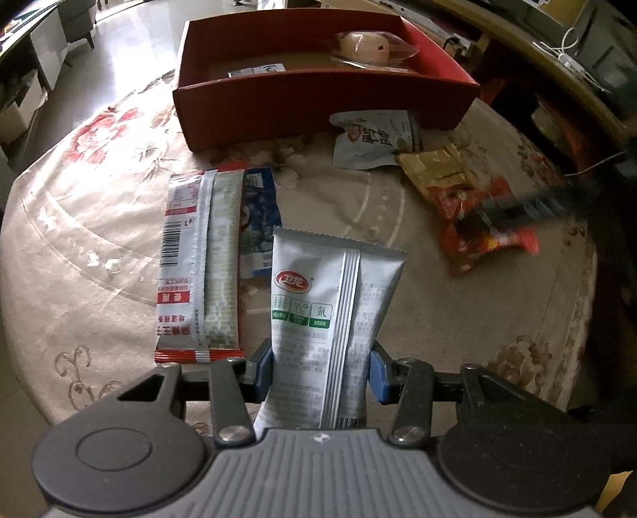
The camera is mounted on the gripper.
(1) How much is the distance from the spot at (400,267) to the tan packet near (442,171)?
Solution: 14.7 centimeters.
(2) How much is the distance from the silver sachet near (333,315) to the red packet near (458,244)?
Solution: 13.3 centimeters.
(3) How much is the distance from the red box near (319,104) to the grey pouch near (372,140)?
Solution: 5.5 centimeters.
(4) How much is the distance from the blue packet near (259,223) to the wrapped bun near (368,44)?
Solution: 24.1 centimeters.
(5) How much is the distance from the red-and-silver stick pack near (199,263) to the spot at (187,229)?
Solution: 2.6 centimeters.
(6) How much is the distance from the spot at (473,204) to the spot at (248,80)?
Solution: 19.5 centimeters.
